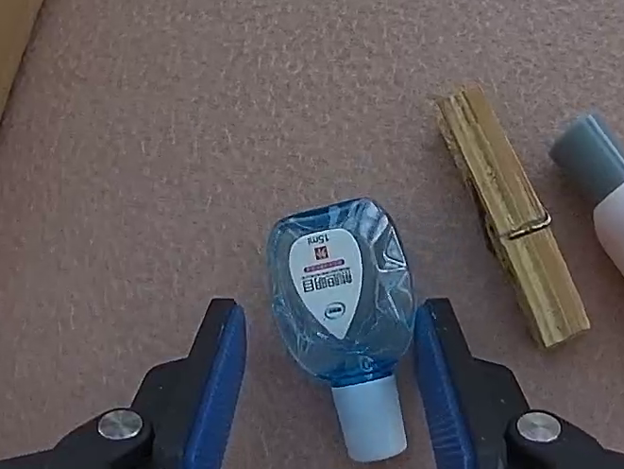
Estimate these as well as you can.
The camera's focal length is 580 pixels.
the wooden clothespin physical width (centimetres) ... 1.3
